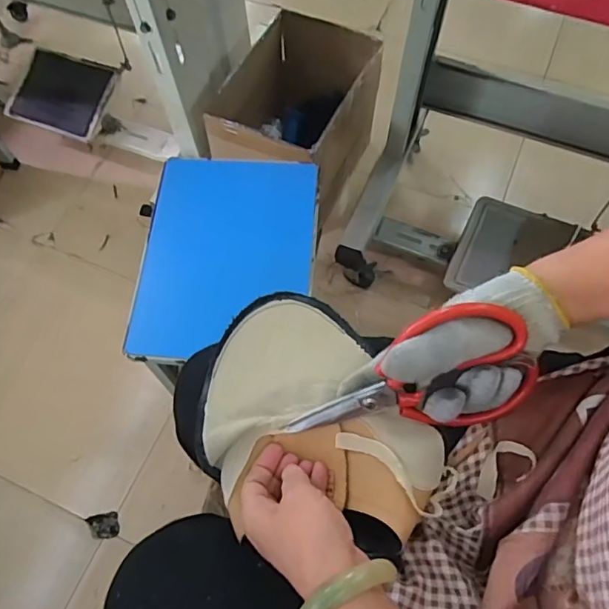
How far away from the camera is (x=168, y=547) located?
381 millimetres

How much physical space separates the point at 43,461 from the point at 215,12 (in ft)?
3.166

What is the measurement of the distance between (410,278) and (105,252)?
2.360 feet

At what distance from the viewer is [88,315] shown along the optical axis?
1.142m

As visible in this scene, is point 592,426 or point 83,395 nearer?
point 592,426

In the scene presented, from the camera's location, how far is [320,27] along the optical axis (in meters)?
1.151

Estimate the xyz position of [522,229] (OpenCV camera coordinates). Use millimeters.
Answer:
(448, -153, 1075)

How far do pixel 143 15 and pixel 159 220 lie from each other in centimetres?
38.9

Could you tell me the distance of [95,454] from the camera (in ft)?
3.334

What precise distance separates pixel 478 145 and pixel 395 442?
1.109 m

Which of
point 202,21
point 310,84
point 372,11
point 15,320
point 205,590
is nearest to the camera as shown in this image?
point 205,590

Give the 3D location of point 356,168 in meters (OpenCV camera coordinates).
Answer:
(0.128, -0.334, 1.284)

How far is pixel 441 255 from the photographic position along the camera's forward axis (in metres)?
1.129

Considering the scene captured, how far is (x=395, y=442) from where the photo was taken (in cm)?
38.0

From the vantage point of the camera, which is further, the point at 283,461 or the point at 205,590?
the point at 283,461

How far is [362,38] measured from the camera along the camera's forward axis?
3.707ft

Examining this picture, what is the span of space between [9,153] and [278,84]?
703 mm

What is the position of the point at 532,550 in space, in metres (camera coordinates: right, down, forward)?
(0.141, 0.153, 0.316)

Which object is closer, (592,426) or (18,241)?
(592,426)

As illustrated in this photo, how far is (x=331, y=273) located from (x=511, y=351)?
2.751ft

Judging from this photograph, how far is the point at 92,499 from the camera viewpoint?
973mm

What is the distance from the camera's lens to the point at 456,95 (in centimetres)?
110.0

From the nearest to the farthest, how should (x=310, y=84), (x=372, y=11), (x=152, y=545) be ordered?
(x=152, y=545) → (x=310, y=84) → (x=372, y=11)
